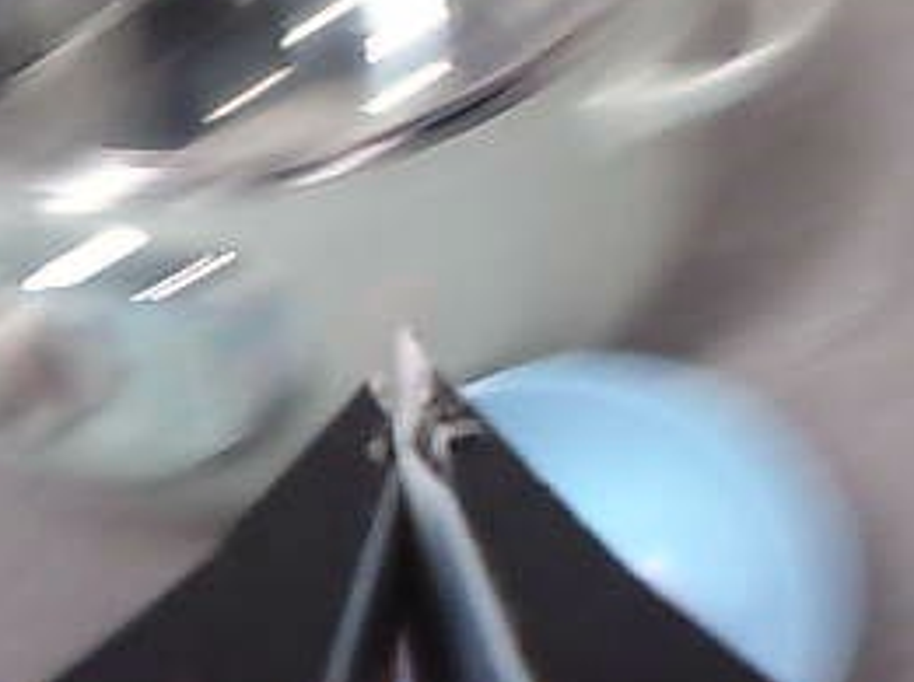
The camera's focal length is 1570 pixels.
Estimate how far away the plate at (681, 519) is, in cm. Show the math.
Real size ≈ 10.3 cm
Edge pixels: (566, 355), (855, 645)
Apparent size = √((855 - 566)² + (645 - 355)²) = 409 px
Distance = focal length × real size / apparent size = 1570 × 10.3 / 409 = 39.5 cm
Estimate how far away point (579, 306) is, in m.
0.421
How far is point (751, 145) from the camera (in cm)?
53.0
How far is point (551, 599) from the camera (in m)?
0.092
